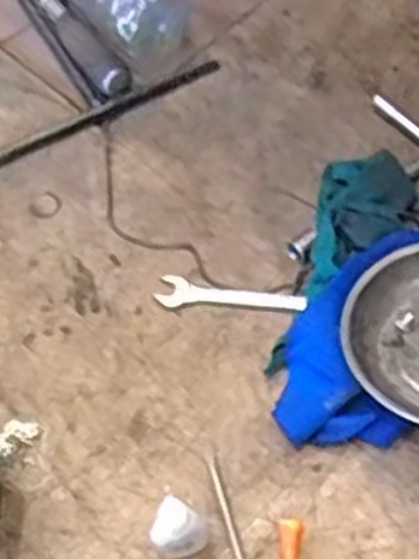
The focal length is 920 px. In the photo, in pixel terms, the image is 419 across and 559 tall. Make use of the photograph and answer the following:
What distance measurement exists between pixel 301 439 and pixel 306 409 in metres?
0.019

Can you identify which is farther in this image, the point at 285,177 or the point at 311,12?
the point at 311,12

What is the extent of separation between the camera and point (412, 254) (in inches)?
23.33

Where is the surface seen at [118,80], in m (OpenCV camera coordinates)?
(-0.066, -0.143, 0.712)

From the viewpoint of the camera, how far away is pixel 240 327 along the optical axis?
1.996 ft

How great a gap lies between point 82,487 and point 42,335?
0.114m

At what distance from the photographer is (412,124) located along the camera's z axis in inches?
27.00

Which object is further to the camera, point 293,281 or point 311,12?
point 311,12

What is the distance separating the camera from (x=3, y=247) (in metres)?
0.660

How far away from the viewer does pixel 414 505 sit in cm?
53.4

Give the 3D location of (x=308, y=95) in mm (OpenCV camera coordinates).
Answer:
(75, -135, 721)

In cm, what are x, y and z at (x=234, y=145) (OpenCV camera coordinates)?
(1.9, -9.6, 70.1)

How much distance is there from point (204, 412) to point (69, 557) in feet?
0.401

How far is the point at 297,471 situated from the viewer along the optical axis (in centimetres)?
55.3

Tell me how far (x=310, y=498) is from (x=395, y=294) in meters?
0.142

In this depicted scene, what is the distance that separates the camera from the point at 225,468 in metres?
0.556

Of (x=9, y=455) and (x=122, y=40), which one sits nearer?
(x=9, y=455)

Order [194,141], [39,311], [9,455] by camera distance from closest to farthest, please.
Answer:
[9,455] → [39,311] → [194,141]

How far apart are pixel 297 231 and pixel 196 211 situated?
7.5 cm

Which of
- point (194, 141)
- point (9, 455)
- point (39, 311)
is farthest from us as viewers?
point (194, 141)

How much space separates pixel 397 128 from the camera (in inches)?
27.21

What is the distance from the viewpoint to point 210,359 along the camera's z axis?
0.599 m

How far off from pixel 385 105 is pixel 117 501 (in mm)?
353
